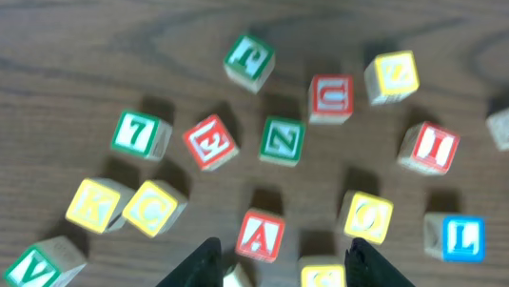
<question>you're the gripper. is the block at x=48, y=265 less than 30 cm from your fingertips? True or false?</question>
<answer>true</answer>
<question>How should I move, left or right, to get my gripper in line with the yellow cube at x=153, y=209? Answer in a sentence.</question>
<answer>Relative to the gripper, the yellow cube at x=153, y=209 is on the left.</answer>
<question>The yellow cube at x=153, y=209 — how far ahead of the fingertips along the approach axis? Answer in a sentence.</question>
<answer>Counting only the direction the gripper points, the yellow cube at x=153, y=209 is ahead of the jaw tips by 10.7 cm.</answer>
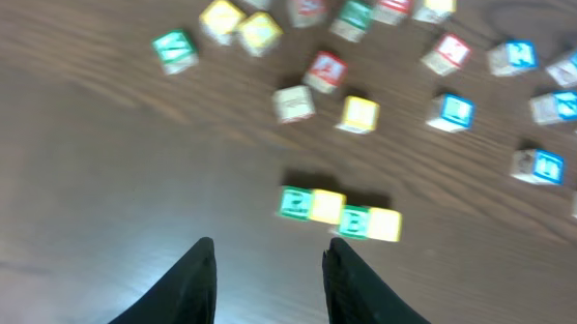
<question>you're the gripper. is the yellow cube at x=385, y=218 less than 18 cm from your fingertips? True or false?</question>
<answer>false</answer>
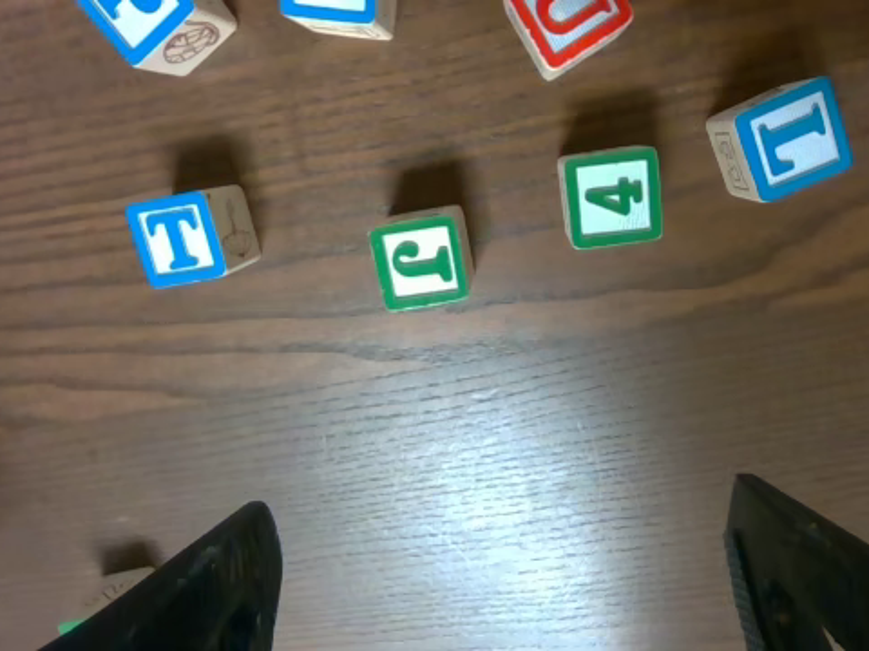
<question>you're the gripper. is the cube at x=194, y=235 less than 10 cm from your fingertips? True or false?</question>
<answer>false</answer>
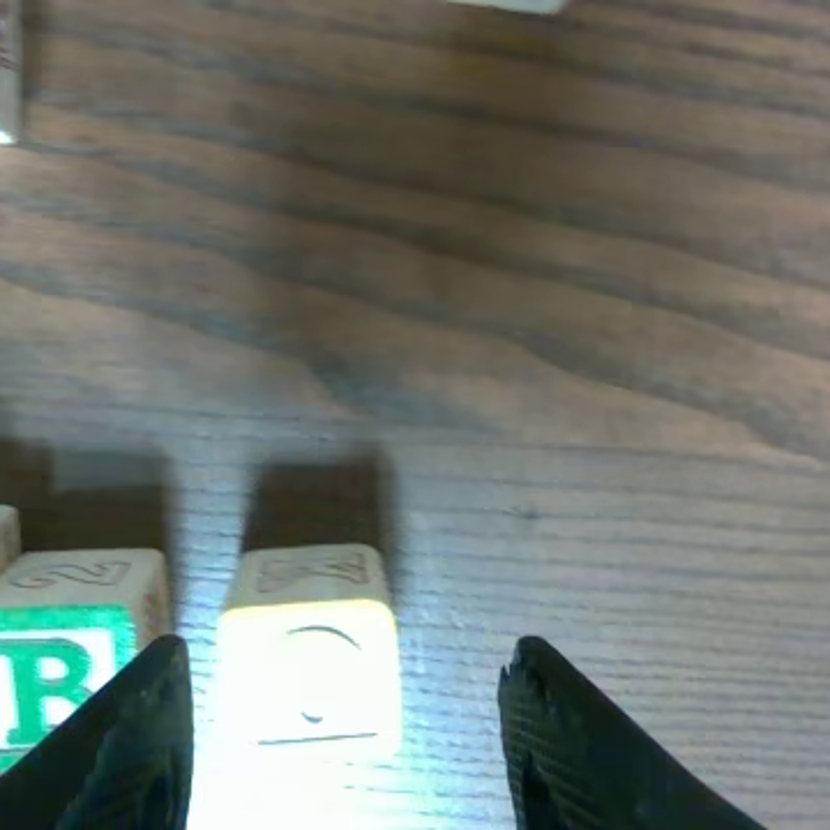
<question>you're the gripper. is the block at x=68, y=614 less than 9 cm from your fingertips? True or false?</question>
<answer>true</answer>
